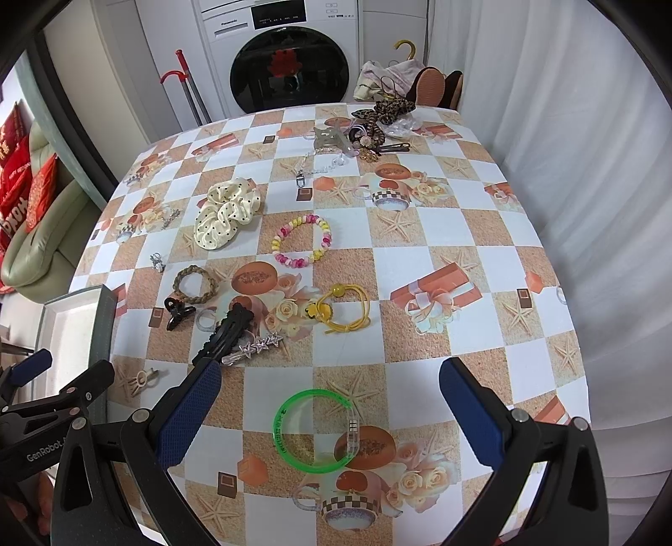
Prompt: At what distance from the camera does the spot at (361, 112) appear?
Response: 407 millimeters.

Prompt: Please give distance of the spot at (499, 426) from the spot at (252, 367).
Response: 218 millimeters.

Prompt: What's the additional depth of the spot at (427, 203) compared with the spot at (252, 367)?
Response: 85 millimeters.

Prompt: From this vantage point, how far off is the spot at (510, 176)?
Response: 477 millimeters.

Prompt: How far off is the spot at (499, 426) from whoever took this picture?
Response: 58 millimeters.

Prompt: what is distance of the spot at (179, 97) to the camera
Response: 782 millimeters.

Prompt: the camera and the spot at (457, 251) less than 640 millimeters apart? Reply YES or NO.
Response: YES.

